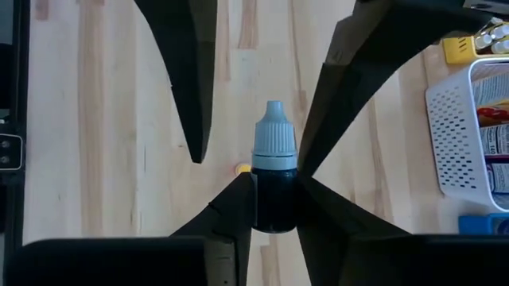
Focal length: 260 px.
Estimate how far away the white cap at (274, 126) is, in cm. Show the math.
True size ~ 2.6 cm
Edge pixels: (274, 101), (274, 170)
Size in pixels = 170 - 101 = 69 px
Depth = focal length * true size / size in pixels = 260 * 2.6 / 69 = 9.8 cm
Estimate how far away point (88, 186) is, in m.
0.34
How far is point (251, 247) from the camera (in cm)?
35.7
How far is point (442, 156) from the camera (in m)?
0.38
